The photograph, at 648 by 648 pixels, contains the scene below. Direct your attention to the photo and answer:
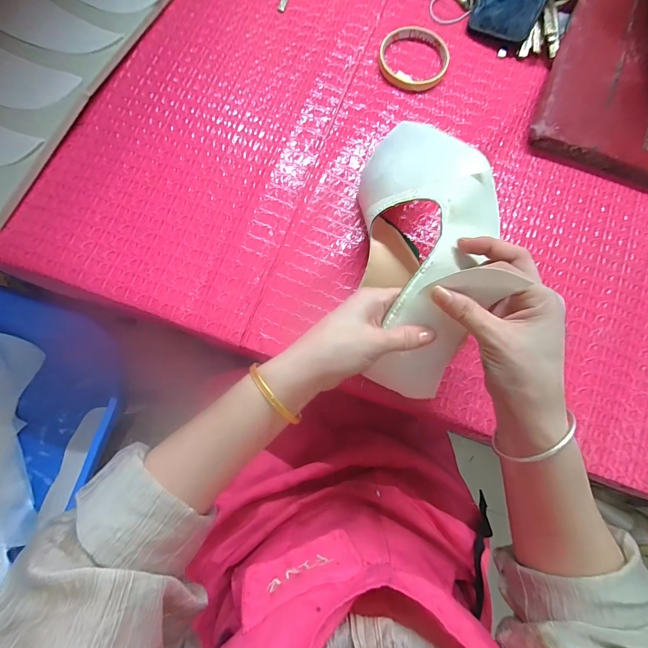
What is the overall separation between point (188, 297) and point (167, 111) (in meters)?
0.232

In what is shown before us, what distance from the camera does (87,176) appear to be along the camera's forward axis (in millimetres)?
363

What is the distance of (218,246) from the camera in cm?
34.7

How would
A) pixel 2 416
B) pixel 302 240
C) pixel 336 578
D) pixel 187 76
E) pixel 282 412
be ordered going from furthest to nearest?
pixel 2 416 → pixel 187 76 → pixel 302 240 → pixel 336 578 → pixel 282 412

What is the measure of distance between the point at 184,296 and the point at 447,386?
0.934ft

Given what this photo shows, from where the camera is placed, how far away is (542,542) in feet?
0.799

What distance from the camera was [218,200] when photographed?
0.360 m

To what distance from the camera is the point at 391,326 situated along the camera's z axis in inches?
9.71

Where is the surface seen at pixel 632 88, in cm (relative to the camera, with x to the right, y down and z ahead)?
(35.9, -27.4, 37.6)

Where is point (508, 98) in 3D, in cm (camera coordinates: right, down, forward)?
(22.8, -27.8, 39.7)

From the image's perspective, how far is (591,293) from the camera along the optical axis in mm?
348

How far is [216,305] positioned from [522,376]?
274 mm

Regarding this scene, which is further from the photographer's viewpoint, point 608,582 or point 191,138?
point 191,138

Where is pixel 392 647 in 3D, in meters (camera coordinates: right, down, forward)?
(0.041, 0.192, 0.191)

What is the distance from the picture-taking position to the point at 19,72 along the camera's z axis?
0.360 meters

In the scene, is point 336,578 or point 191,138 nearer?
point 336,578

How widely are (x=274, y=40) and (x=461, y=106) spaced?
0.250m

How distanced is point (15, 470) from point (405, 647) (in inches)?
28.80

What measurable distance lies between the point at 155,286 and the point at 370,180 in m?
0.248

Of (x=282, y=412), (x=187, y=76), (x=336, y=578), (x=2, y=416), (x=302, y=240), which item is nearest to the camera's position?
(x=282, y=412)

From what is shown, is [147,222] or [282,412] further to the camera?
[147,222]

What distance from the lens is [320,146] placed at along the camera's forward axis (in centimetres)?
37.6

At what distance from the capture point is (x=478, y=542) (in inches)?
15.98
